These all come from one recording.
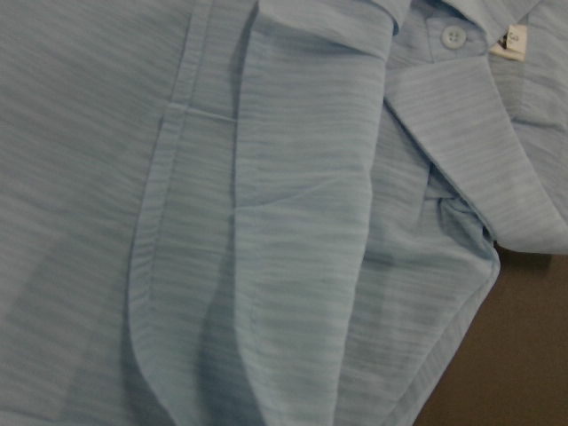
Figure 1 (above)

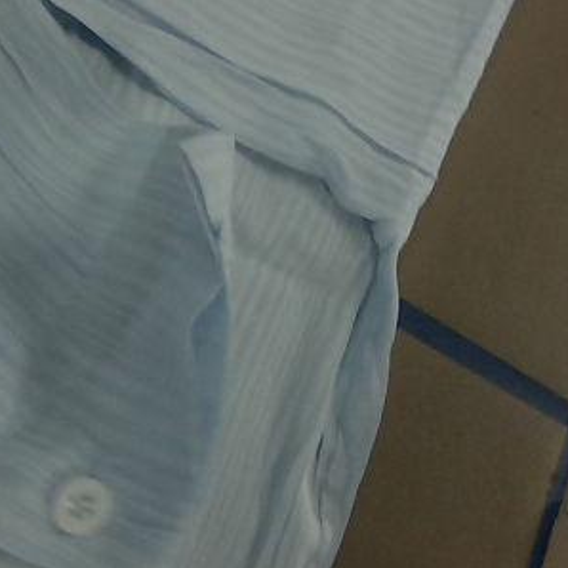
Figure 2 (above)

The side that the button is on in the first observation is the right.
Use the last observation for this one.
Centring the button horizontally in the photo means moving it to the right.
